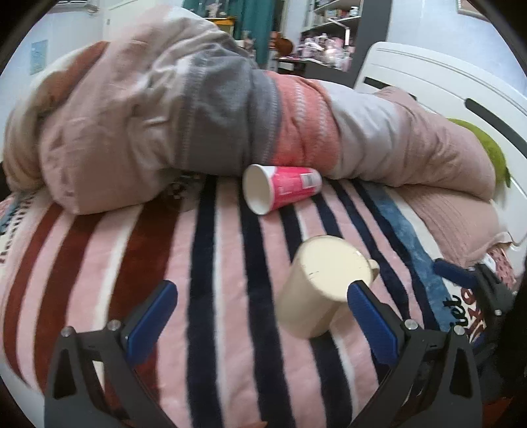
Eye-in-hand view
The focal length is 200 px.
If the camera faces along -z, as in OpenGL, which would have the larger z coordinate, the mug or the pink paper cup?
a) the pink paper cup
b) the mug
b) the mug
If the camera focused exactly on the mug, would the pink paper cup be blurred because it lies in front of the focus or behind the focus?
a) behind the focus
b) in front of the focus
a) behind the focus
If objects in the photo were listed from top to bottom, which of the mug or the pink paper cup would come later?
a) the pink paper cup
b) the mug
b) the mug
